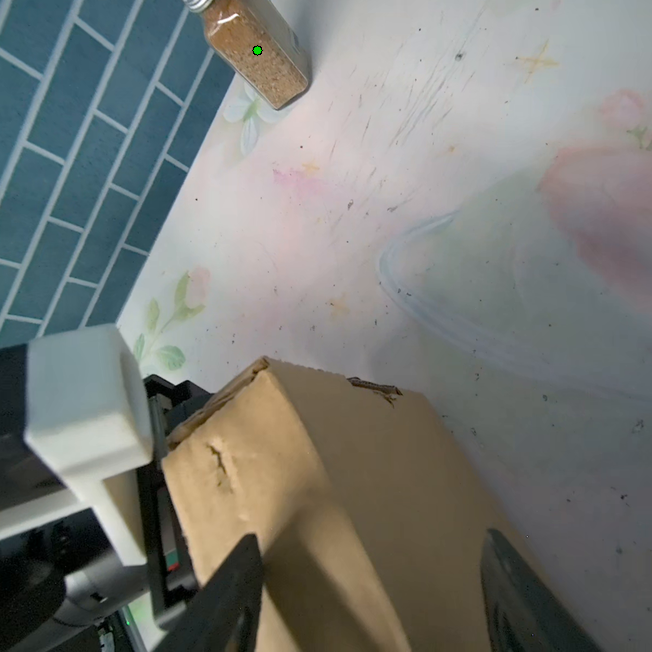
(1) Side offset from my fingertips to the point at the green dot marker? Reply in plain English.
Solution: 93 mm to the left, more or less.
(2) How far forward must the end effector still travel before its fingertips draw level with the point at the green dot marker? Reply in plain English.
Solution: Still 336 mm.
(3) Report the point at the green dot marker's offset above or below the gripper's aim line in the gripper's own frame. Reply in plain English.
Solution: Around 156 mm up, I think.
